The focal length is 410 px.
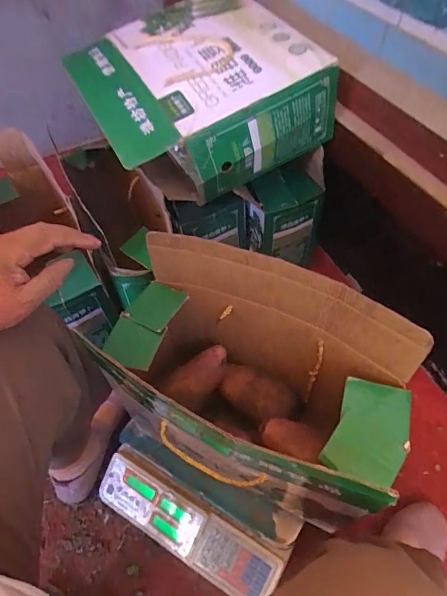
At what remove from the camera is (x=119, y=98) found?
57.6 centimetres

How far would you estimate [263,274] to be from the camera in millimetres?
491

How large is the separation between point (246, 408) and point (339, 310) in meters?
0.247

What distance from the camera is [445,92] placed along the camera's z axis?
22.55 inches

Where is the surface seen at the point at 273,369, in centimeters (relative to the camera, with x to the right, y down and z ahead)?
(7.6, 11.0, 63.0)

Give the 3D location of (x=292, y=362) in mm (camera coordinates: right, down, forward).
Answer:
(99, 93, 594)

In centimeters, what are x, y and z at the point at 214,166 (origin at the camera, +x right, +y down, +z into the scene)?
(-1.3, -19.2, 60.3)

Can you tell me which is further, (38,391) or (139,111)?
(139,111)

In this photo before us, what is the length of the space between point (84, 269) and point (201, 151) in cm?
25.8

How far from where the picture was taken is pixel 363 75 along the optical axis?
653 mm

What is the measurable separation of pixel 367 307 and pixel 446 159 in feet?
0.907

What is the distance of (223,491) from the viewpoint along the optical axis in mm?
645

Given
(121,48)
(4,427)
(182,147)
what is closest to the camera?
(4,427)

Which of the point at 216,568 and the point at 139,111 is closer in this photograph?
the point at 139,111

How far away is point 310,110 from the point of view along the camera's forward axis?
627 mm

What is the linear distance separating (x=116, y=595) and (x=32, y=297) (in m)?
0.568

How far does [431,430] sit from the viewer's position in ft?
2.537

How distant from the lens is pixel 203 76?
0.603 metres

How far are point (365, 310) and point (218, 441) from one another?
8.10 inches

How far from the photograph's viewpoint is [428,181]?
0.595 metres

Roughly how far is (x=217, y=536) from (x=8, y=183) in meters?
0.704

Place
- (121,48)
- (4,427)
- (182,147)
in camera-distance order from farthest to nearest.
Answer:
(121,48)
(182,147)
(4,427)

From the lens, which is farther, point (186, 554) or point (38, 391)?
point (186, 554)
